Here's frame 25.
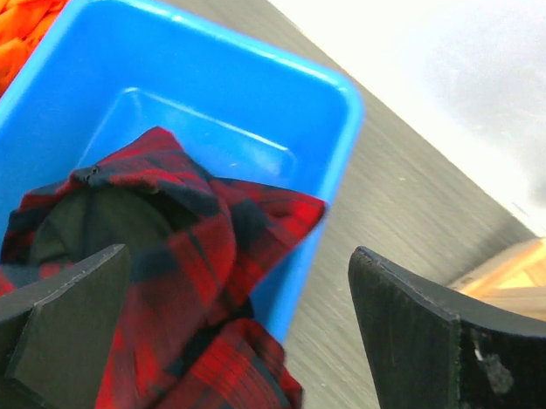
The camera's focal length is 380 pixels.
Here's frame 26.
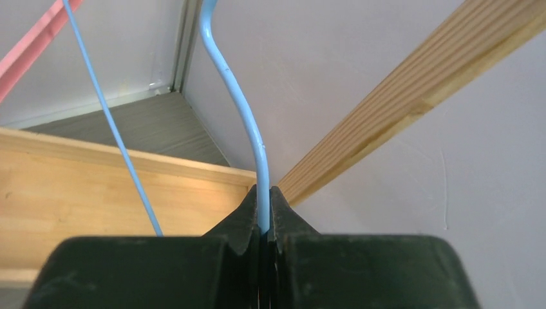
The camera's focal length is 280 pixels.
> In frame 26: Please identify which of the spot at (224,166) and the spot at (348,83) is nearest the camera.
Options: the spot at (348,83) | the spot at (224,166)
the spot at (348,83)
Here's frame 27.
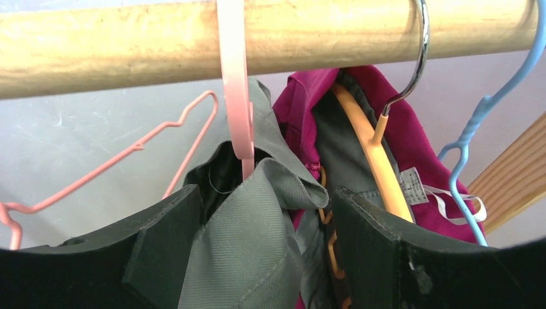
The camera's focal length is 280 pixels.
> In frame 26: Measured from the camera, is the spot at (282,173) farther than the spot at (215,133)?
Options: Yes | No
No
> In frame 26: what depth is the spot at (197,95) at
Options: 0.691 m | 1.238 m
0.691 m
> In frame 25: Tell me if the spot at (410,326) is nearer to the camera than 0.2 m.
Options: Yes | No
Yes
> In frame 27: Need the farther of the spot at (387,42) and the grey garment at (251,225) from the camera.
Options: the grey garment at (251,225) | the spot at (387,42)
the grey garment at (251,225)
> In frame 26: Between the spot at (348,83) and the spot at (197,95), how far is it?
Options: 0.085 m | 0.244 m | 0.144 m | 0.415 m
0.415 m
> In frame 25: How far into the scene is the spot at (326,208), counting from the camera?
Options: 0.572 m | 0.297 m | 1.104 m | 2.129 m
0.297 m
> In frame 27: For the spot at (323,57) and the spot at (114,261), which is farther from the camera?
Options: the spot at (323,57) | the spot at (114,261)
the spot at (323,57)
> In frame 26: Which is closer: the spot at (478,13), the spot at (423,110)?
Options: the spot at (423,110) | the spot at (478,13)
the spot at (478,13)
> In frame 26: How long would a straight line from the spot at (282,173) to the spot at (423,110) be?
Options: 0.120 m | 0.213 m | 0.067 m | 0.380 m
0.380 m
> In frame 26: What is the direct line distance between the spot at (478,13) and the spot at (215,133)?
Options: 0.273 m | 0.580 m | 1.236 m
0.580 m
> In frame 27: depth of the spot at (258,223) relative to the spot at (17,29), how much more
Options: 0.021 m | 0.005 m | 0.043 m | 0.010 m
0.043 m
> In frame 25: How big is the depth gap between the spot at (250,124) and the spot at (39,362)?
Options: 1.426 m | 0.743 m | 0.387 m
0.387 m
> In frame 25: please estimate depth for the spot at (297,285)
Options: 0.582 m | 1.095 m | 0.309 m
0.309 m
